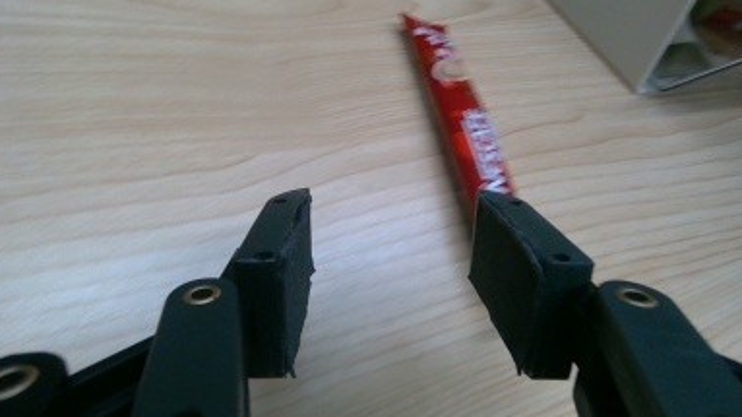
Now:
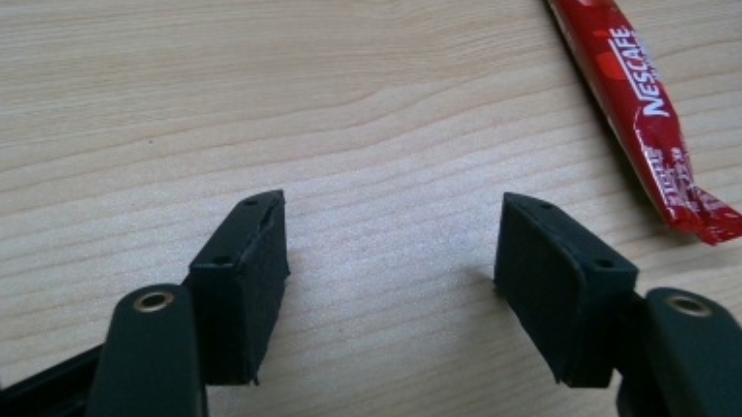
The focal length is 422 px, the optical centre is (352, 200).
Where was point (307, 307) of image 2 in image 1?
hidden
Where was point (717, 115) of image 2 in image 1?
[551, 187]
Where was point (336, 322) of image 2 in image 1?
hidden
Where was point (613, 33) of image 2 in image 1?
[467, 115]
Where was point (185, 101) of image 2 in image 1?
[44, 160]
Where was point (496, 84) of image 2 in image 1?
[369, 152]
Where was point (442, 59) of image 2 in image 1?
[321, 126]
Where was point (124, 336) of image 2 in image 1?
on the gripper
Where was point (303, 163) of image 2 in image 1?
[172, 231]
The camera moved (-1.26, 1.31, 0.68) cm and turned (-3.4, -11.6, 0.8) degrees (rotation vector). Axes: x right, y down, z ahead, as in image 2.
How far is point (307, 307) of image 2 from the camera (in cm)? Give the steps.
Same point in image 1: hidden, so can't triangulate
Depth ≈ 10.6 cm
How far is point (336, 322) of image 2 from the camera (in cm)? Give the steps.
Same point in image 1: hidden, so can't triangulate
Depth ≈ 10.4 cm
